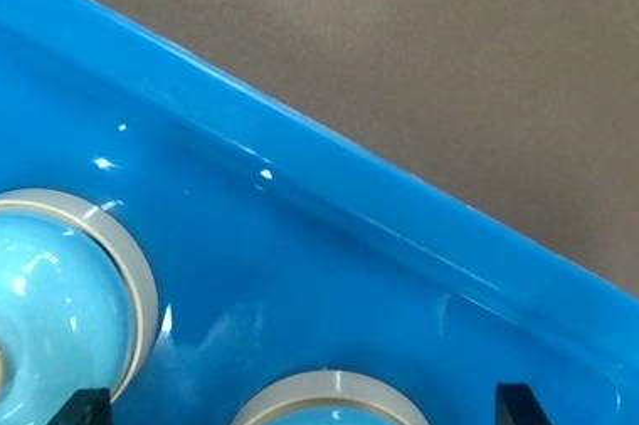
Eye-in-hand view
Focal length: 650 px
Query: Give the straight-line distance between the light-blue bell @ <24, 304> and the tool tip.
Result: 7.0 cm
